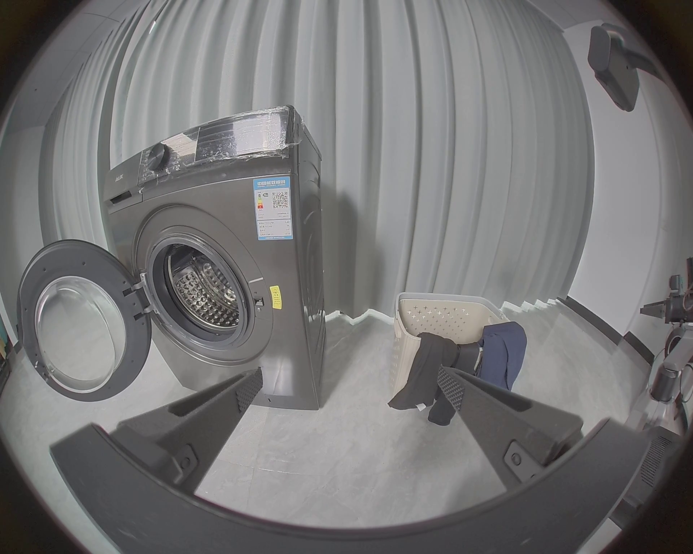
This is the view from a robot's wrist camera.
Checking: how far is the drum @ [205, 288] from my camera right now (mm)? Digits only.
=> 642
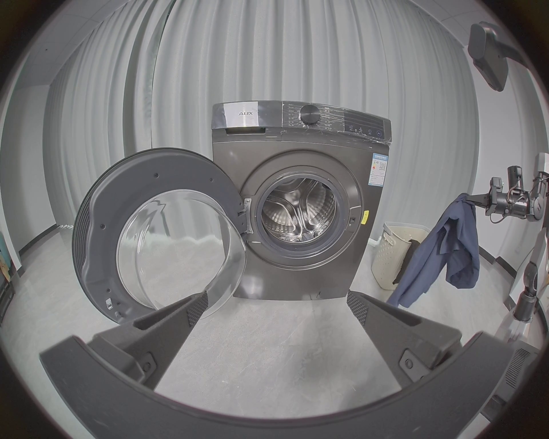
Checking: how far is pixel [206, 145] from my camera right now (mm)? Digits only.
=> 890
